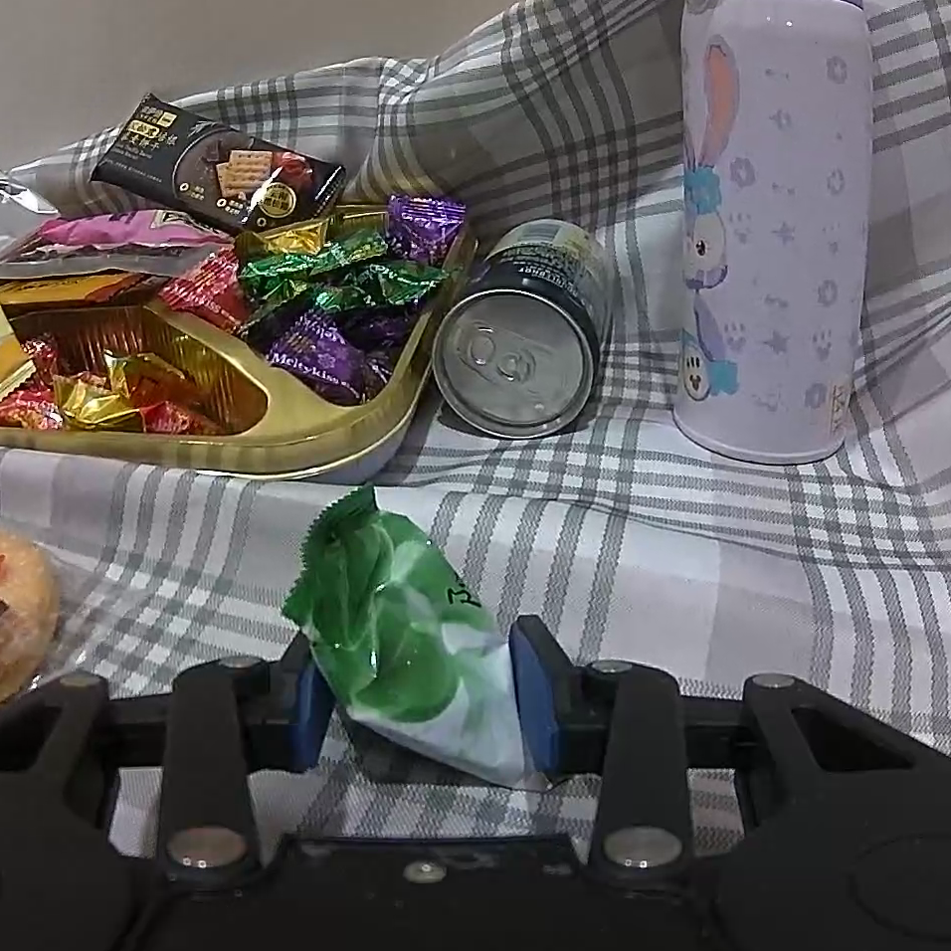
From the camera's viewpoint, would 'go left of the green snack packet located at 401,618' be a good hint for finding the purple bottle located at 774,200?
no
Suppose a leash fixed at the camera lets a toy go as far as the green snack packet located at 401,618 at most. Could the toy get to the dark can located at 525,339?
no
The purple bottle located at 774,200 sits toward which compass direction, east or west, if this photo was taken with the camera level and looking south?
west
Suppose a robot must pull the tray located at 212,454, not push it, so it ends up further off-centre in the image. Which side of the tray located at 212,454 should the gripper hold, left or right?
left
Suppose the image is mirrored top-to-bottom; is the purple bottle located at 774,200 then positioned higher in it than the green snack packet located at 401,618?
no
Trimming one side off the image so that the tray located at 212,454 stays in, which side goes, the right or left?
right
